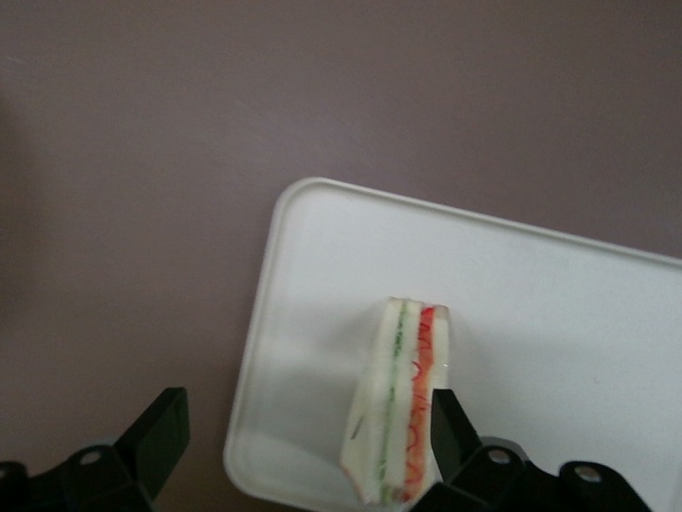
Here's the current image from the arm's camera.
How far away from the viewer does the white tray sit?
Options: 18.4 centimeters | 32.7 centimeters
32.7 centimeters
